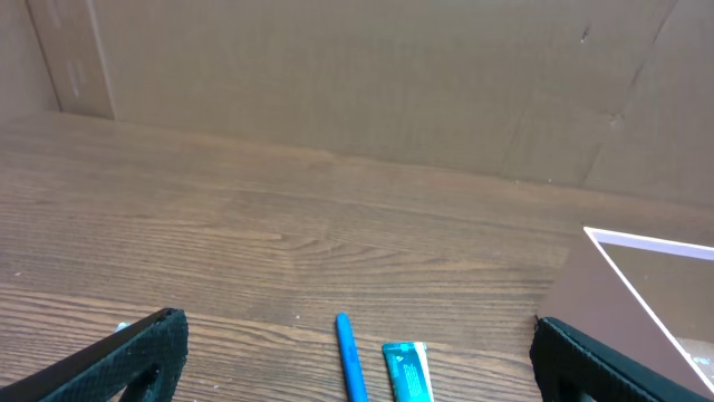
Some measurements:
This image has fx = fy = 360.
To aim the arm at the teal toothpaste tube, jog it 3.7 centimeters to the right and 15.4 centimeters down.
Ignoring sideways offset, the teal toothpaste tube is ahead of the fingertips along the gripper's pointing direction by 12.6 centimeters.
